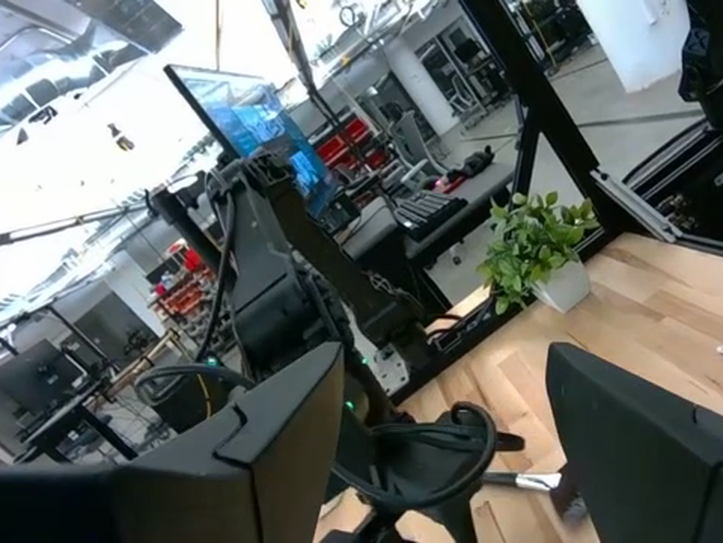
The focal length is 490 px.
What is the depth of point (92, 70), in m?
3.828
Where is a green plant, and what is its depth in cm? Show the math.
Pixel: (541, 228)
Endpoints: (478, 267), (594, 216)
Size in the image = sqrt((594 - 478)^2 + (267 - 216)^2) = 127 px
Actual size ≈ 16.0 cm
Distance = focal length * actual size / size in the image = 490 * 16.0 / 127 = 61.7 cm
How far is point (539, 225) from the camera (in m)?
0.621
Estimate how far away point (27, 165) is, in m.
3.985
